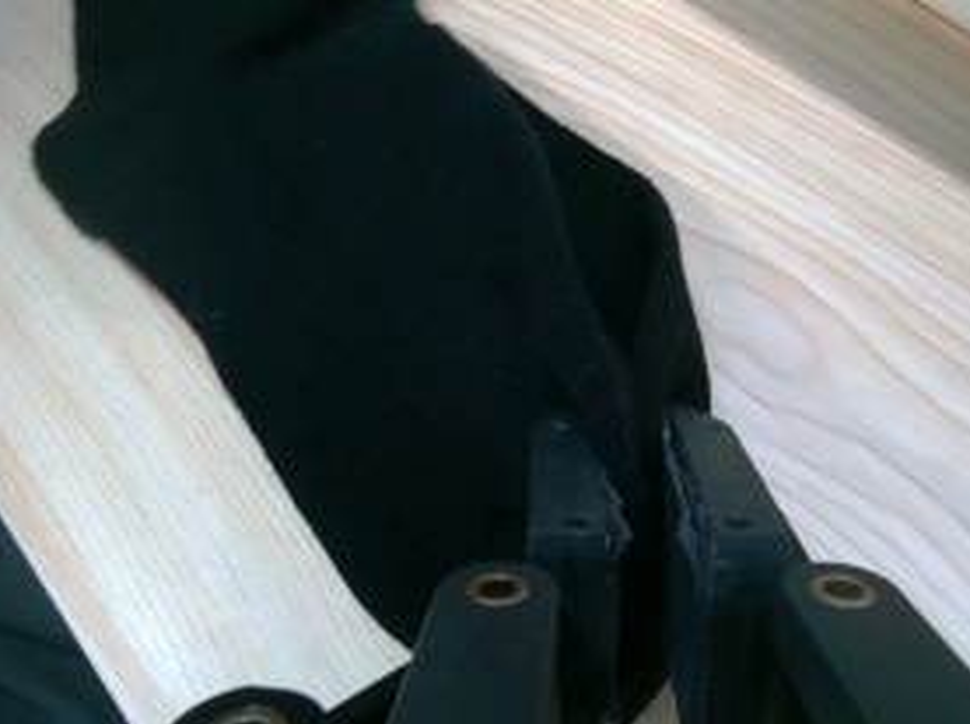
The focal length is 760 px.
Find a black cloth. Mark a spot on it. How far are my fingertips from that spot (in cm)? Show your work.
Where the fingertips would meet: pixel (622, 463), depth ~ 11.2 cm
Black cloth: pixel (411, 260), depth ~ 13.7 cm
Ahead = object depth - fingertip depth = 13.7 - 11.2 = 2.5 cm
Right of the fingertips ~ -3.6 cm
Down from the fingertips ~ -3.5 cm
Total distance = sqrt(ahead**2 + right**2 + down**2) = sqrt(2.5**2 + (-3.6)**2 + (-3.5)**2) = 5.6 cm
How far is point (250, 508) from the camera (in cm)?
14.6
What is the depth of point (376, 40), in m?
0.161
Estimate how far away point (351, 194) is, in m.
0.148
